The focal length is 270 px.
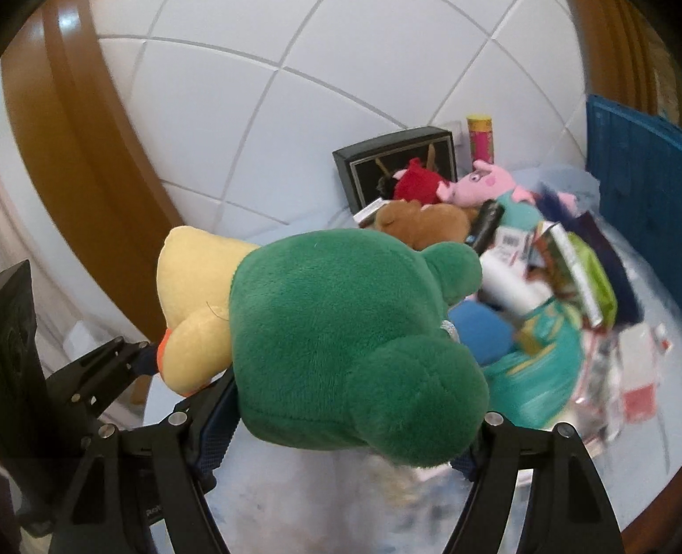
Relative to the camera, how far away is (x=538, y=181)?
628 mm

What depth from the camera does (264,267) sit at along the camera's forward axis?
0.315 ft

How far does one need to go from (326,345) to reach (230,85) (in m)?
0.742

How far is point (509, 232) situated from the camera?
36.7 centimetres

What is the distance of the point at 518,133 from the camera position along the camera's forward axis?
0.643 metres

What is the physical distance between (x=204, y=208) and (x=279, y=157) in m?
0.282

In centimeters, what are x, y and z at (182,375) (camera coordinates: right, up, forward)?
(-7.4, -4.5, 10.5)

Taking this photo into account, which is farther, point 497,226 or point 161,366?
point 497,226

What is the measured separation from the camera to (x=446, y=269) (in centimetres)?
9.8

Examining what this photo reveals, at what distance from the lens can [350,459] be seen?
0.279 m

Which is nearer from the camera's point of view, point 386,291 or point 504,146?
point 386,291

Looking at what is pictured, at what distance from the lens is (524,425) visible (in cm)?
16.5

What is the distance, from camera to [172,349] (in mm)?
105

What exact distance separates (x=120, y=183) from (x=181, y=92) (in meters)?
0.292

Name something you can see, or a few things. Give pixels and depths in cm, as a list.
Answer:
- black box (399, 165): 56.7 cm
- pink pig plush (487, 182): 41.4 cm
- brown plush (426, 218): 44.7 cm
- pink tube (479, 138): 55.8 cm

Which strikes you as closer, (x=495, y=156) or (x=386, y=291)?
(x=386, y=291)

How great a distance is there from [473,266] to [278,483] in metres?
0.345

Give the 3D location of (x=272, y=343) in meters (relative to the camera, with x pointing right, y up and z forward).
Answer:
(-0.021, -0.020, 0.080)
